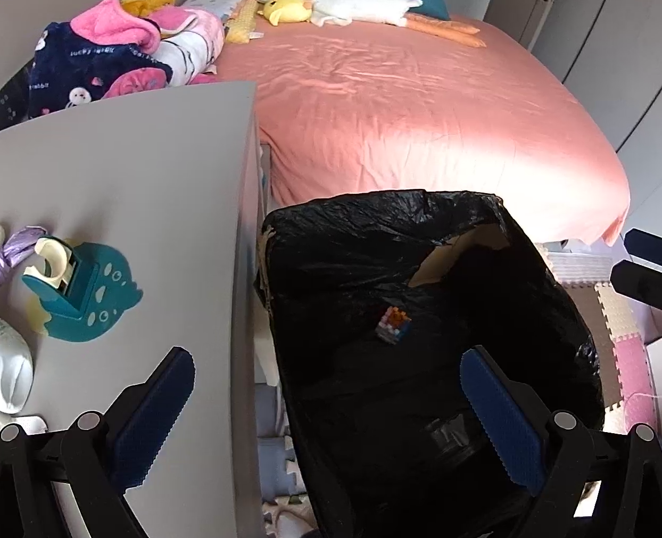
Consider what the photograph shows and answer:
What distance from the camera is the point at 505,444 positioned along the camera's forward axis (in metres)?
0.072

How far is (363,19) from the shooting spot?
3.865ft

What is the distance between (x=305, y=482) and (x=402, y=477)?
0.231 metres

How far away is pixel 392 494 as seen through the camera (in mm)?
368

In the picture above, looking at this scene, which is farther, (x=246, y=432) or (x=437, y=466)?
(x=437, y=466)

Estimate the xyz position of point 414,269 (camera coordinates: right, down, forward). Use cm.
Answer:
(13.5, 0.1, 52.1)

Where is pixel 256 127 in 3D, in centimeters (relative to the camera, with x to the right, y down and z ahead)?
(-8.8, -16.6, 35.6)

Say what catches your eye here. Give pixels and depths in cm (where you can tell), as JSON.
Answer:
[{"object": "pink bed", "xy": [408, 104], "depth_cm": 85.3}, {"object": "grey desk", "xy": [141, 183], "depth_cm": 24.1}, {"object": "small multicoloured block cube", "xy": [394, 325], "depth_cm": 48.4}, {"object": "teal tape dispenser", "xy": [82, 294], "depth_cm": 18.4}, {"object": "white pouch", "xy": [6, 369]}, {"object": "black bag", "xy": [381, 209], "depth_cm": 38.3}]

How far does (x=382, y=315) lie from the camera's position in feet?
1.670

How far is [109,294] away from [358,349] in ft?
1.191

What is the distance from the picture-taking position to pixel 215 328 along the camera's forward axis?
0.634 ft

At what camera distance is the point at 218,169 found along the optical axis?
25.7 cm

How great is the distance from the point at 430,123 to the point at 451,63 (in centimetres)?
52.8

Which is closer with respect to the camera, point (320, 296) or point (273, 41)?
point (320, 296)

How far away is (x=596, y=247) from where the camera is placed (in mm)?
1347

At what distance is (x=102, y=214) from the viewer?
0.727ft

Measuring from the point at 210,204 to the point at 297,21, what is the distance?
1.304m

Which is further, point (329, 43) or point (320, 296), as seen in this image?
point (329, 43)
